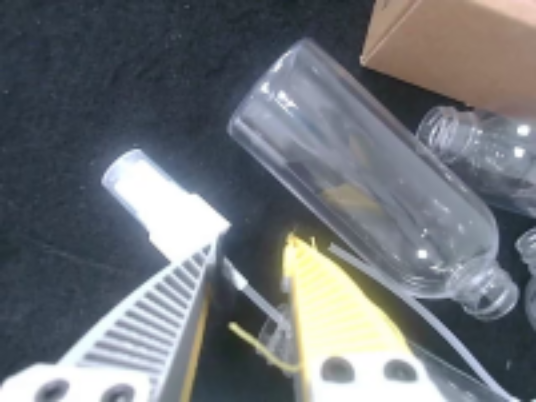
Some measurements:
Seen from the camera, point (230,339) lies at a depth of 5.4 in.
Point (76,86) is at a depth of 5.8 in.
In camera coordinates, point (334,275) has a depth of 4.2 in.
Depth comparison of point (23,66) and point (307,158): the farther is point (23,66).
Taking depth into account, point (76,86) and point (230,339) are 4.4 in apart.
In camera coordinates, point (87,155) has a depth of 5.6 in.
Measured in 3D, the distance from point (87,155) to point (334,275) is 3.9 in.
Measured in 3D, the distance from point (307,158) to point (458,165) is 2.4 in.
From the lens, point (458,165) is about 5.5 in away.
